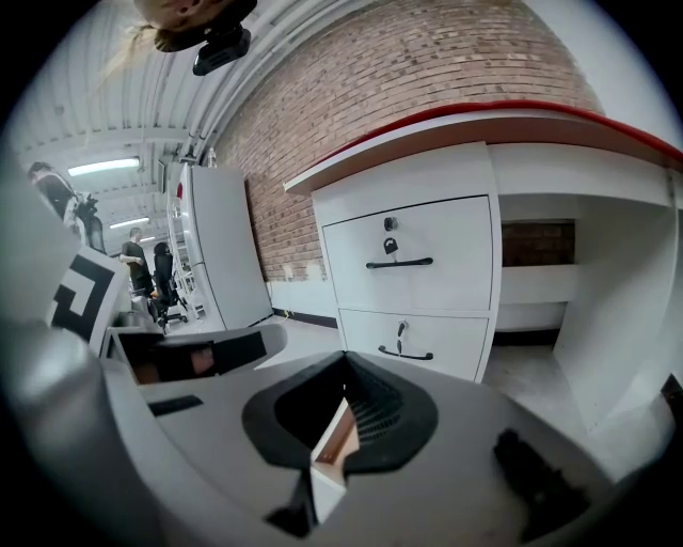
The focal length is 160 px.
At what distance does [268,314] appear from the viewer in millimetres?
1506

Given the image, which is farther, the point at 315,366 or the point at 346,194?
the point at 346,194

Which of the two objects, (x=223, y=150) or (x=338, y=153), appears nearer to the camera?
(x=338, y=153)

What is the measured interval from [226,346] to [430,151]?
31.5 cm

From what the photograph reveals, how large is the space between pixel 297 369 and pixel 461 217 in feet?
0.85

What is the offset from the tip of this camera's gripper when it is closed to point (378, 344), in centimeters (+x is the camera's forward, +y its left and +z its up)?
(22.6, -7.8, -10.8)

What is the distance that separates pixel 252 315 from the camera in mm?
1357

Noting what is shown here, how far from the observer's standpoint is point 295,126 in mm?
917

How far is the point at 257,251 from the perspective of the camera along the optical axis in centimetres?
153.1

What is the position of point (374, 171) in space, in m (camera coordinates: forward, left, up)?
(0.241, -0.046, 0.165)

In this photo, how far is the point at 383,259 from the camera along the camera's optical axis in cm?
27.7

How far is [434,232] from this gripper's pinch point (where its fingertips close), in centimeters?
21.2

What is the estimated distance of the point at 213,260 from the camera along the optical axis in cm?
108.7

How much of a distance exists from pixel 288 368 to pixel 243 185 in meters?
1.78

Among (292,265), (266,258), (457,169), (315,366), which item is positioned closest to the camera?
(315,366)

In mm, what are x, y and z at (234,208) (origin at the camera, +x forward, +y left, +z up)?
(1231, 1009, 562)

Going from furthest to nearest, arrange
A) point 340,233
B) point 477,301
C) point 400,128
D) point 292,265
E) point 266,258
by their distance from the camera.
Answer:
point 266,258 → point 292,265 → point 340,233 → point 477,301 → point 400,128

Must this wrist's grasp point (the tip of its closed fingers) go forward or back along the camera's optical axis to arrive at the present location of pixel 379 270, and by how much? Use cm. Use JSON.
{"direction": "forward", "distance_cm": 18.0}

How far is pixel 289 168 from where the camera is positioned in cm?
104.1

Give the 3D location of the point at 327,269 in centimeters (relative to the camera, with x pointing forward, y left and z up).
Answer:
(35.1, 4.2, 0.3)

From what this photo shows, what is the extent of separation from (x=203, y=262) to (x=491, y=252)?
1563mm

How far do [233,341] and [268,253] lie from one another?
1514 millimetres

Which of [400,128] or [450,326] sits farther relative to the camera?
[450,326]

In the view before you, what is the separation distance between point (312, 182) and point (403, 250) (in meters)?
0.20

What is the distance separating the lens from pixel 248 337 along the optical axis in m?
0.10

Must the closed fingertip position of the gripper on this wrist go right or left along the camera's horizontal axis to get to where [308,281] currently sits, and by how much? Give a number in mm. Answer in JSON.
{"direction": "left", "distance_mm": 279}

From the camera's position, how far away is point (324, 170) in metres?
0.23
